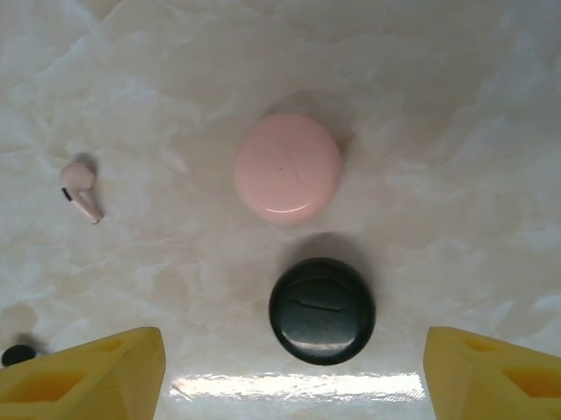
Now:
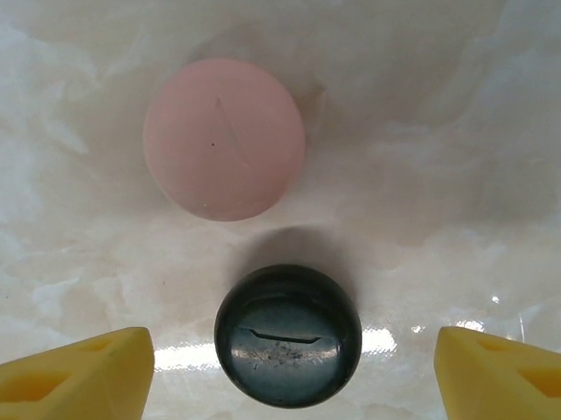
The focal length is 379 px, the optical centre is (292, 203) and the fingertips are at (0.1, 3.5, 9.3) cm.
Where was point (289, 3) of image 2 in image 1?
[335, 79]
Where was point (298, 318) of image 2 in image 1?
[330, 294]
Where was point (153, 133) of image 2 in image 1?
[240, 160]
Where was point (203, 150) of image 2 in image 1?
[273, 173]
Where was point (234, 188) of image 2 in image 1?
[292, 200]
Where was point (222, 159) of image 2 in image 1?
[285, 180]
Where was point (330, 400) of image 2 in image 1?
[350, 361]
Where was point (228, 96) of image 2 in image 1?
[292, 139]
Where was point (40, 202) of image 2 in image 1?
[149, 206]
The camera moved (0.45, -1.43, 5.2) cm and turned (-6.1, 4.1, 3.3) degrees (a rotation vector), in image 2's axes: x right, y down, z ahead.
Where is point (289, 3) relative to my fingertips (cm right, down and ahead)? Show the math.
Match in image 1: (335, 79)
Lens distortion: small
Without the rotation = (335, 79) rotated by (6.1, -4.1, -3.3) degrees = (300, 32)
Parallax in y = 32 - 3 = 29 px
Pixels from centre = 32 - 203 = -171 px
Depth = (focal length * move down - pixels from centre * move ahead) / parallax = (379 * (-1.43) - (-171) * 5.2) / 29 = (-541.97 - (-889.2)) / 29 = 347.23 / 29 = 12.0 cm
Right of the camera = (x - centre x) * depth / focal length = (289 - 292) * 12.0 / 379 = -0.1 cm
Down from the camera = (y - centre y) * depth / focal length = (3 - 203) * 12.0 / 379 = -6.3 cm
From the fingertips = (right, down, depth) - fingertips = (-0.1, -6.3, 12.0) - (0.1, 3.5, 9.3) = (-0.2, -9.8, 2.7) cm
Between the fingers? no
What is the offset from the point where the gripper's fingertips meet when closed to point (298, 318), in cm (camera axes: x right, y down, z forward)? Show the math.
Match in image 1: (330, 294)
Lens distortion: small
Without the rotation = (330, 294) rotated by (6.1, -4.1, -3.3) degrees = (306, 250)
Parallax in y = 250 - 318 = -68 px
Pixels from centre = 250 - 203 = 47 px
Depth = (focal length * move down - pixels from centre * move ahead) / parallax = (379 * (-1.43) - 47 * 5.2) / (-68) = (-541.97 - 244.4) / (-68) = -786.37 / (-68) = 11.6 cm
Right of the camera = (x - centre x) * depth / focal length = (298 - 292) * 11.6 / 379 = 0.2 cm
Down from the camera = (y - centre y) * depth / focal length = (318 - 203) * 11.6 / 379 = 3.5 cm
From the fingertips = (right, down, depth) - fingertips = (0.2, 3.5, 11.6) - (0.1, 3.5, 9.3) = (0.1, 0.0, 2.3) cm
Between the fingers? no
